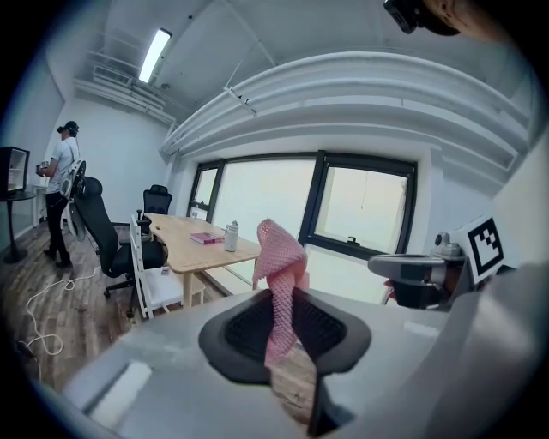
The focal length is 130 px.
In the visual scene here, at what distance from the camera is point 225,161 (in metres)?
2.00

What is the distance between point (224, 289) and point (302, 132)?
1.88 meters

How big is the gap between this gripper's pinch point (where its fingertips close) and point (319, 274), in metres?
1.26

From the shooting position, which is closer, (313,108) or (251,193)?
(313,108)

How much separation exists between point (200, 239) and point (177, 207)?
86.32 inches

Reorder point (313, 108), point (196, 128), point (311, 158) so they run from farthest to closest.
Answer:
point (196, 128) > point (311, 158) > point (313, 108)

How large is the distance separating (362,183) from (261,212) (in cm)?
117.2

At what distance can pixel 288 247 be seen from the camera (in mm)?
93

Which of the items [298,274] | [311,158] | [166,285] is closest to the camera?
[298,274]

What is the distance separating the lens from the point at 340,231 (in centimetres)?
114.4

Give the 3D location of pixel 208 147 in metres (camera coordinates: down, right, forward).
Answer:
(-1.278, -1.179, 1.836)

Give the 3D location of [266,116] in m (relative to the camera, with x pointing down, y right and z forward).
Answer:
(-1.110, -0.123, 1.115)

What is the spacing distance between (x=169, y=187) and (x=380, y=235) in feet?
12.60

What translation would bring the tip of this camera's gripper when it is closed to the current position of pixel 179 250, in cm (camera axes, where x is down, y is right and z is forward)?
(9.6, -53.5, 47.8)

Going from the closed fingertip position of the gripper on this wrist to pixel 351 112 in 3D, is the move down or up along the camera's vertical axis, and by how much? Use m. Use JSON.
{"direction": "up", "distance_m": 0.950}

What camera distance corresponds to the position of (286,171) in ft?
4.87

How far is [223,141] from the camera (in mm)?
1618

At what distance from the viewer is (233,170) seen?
1956 mm

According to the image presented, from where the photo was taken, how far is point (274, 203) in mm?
1537

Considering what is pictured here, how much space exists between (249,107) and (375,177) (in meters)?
1.35

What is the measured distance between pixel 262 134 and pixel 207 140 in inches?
47.64

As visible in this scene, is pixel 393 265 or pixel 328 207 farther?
pixel 328 207

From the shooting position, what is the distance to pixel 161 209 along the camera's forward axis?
182.1cm

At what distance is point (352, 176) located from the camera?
1.09m

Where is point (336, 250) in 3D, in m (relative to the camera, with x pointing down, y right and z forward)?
(0.253, 0.529, 1.100)

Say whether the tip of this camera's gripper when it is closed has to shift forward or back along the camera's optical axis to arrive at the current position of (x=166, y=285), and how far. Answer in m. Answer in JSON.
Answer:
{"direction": "forward", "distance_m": 0.534}
